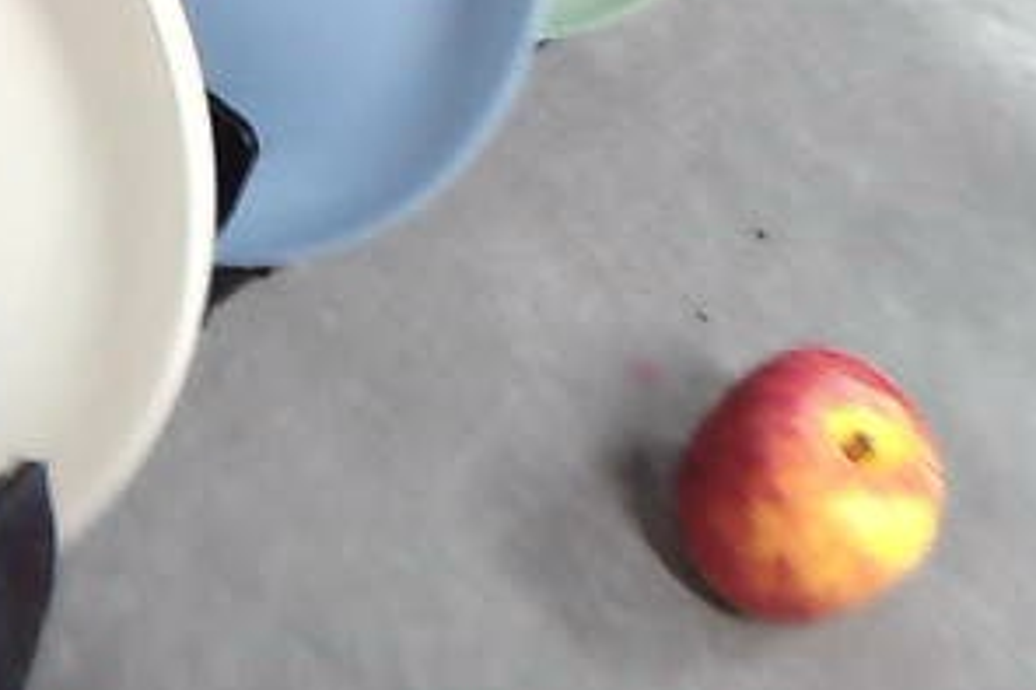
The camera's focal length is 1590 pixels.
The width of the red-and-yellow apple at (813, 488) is 7.8 centimetres.
